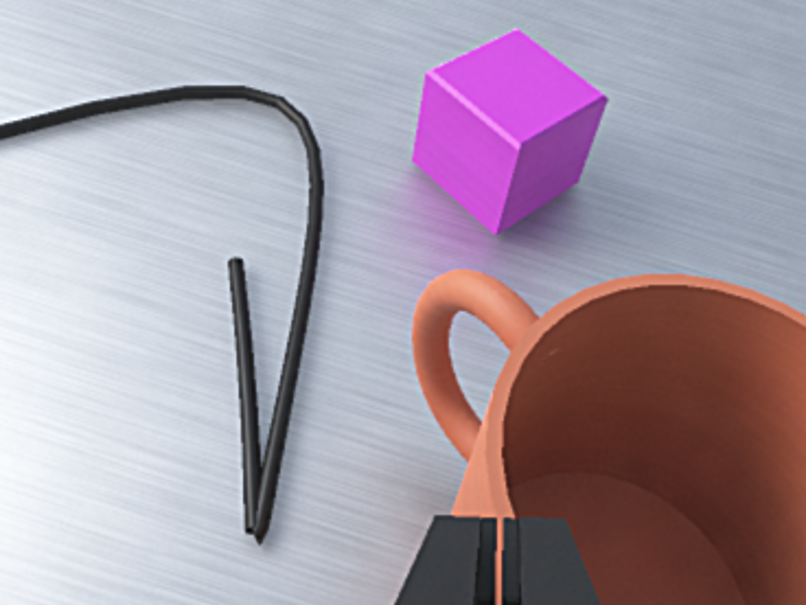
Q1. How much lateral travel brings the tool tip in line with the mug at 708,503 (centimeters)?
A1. Roughly 5.7 centimeters to the right for the mug at 708,503.

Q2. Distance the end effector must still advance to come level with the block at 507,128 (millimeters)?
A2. 173 millimeters or so.

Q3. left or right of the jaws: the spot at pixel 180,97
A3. From what I can see, left.

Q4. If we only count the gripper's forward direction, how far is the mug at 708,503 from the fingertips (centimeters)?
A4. That'd be 11.7 centimeters.

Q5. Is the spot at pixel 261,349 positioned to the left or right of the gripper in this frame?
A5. Hmm, left.

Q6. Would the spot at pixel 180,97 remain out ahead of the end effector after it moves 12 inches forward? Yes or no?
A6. no

